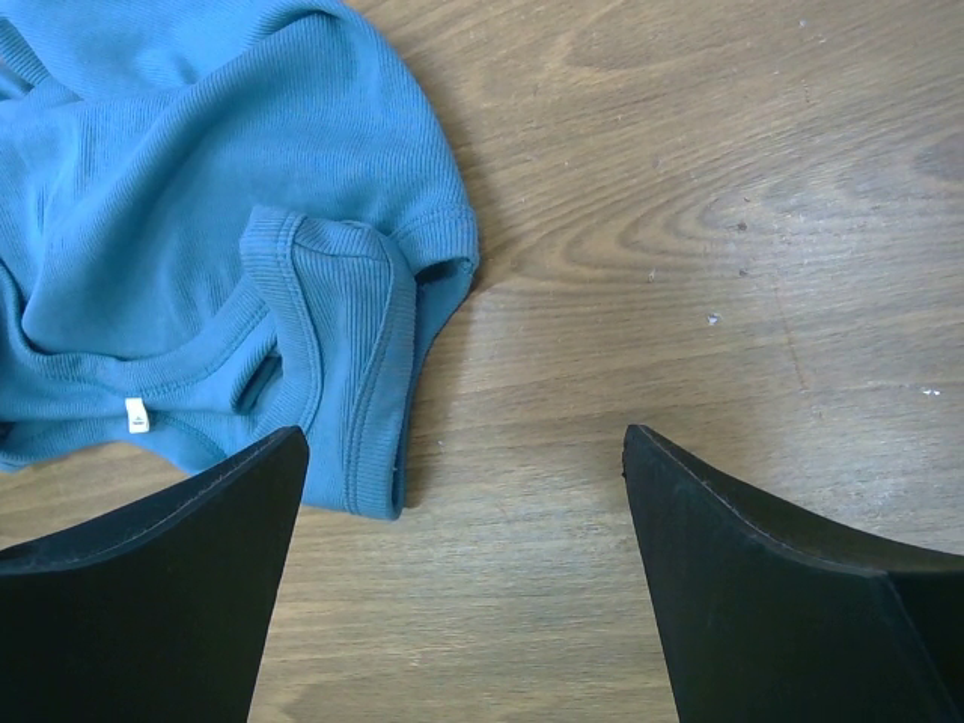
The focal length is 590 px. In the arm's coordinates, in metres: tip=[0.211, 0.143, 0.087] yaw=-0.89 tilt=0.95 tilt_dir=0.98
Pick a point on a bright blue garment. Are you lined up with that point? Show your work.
Bright blue garment: at (229, 300)
Going straight down, the gripper lands at: (547, 420)
Error right in the picture ≈ -0.124 m
Error up in the picture ≈ 0.049 m
Picture right, in the arm's axes = (cos(yaw), sin(yaw)) = (cos(-0.89), sin(-0.89)) = (0.629, -0.777)
Picture up, in the arm's axes = (-sin(yaw), cos(yaw)) = (0.777, 0.629)
Move = error right · picture right + error up · picture up = -0.124 · (0.629, -0.777) + 0.049 · (0.777, 0.629) = (-0.040, 0.127) m
Goal = tip + move = (0.211, 0.143) + (-0.040, 0.127) = (0.171, 0.270) m
Distance to move = √((-0.040)² + 0.127²) = 0.133 m
Lined up (within 0.02 m)? 0.133 ≥ 0.02, so no
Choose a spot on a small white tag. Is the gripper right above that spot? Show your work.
Small white tag: at (139, 422)
Going straight down, the gripper lands at: (547, 420)
Error right in the picture ≈ -0.191 m
Error up in the picture ≈ -0.002 m
Picture right, in the arm's axes = (cos(yaw), sin(yaw)) = (cos(-0.89), sin(-0.89)) = (0.629, -0.777)
Picture up, in the arm's axes = (-sin(yaw), cos(yaw)) = (0.777, 0.629)
Move = error right · picture right + error up · picture up = -0.191 · (0.629, -0.777) + (-0.002) · (0.777, 0.629) = (-0.122, 0.147) m
Goal = tip + move = (0.211, 0.143) + (-0.122, 0.147) = (0.089, 0.290) m
Distance to move = √((-0.122)² + 0.147²) = 0.191 m
Lined up (within 0.02 m)? 0.191 ≥ 0.02, so no
